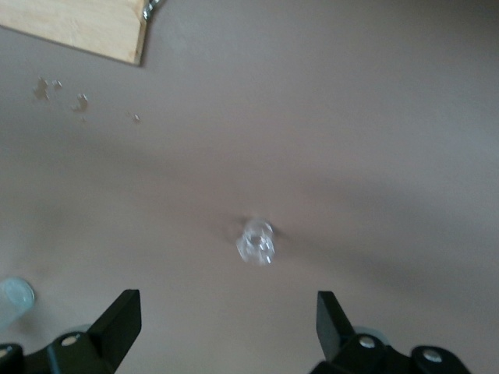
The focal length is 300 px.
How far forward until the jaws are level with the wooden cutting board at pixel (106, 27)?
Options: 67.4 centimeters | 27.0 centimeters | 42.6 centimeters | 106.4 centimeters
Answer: 27.0 centimeters
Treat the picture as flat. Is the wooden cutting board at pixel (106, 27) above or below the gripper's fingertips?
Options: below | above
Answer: above
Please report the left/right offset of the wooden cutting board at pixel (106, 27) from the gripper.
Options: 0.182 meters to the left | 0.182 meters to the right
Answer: 0.182 meters to the left
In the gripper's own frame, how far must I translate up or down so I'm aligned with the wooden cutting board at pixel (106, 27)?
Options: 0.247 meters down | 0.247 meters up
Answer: 0.247 meters up
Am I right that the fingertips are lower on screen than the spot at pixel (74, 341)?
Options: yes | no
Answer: no
